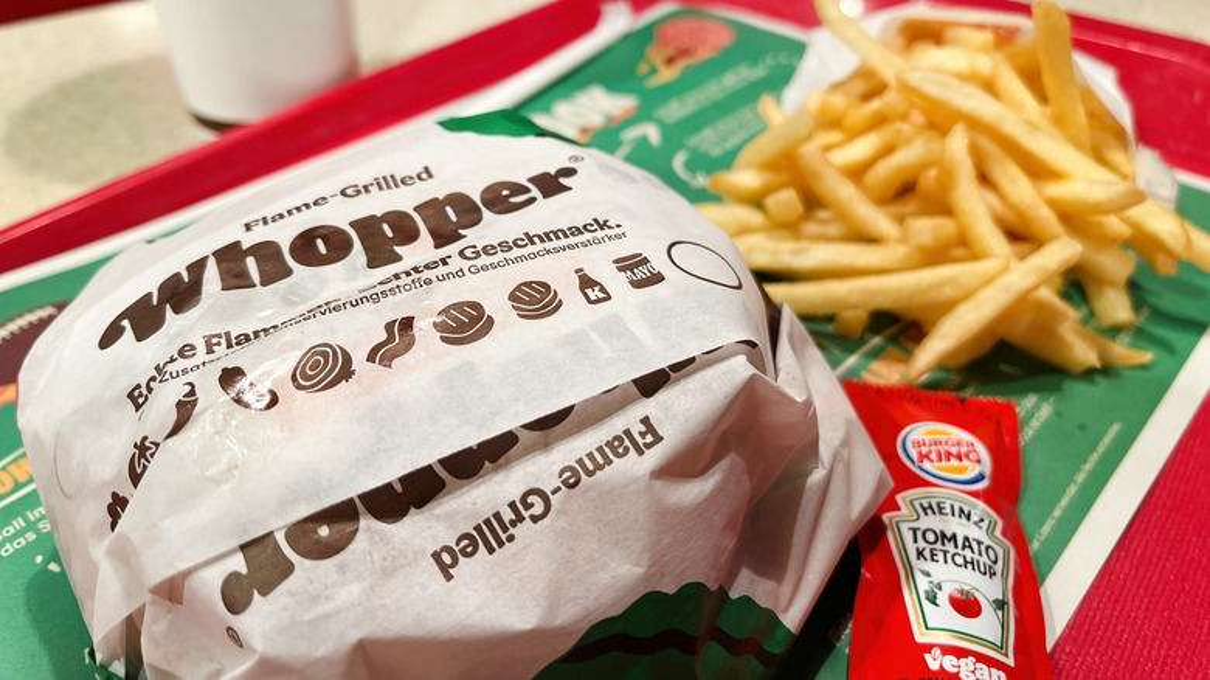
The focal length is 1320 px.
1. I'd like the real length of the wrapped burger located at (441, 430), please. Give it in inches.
5.1 inches.
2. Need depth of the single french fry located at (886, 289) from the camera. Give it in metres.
0.266 metres.
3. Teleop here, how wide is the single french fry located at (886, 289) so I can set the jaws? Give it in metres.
0.007 metres.
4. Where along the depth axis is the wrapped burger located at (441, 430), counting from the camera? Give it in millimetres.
191 millimetres.
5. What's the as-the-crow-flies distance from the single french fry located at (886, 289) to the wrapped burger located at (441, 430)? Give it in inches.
4.4 inches.
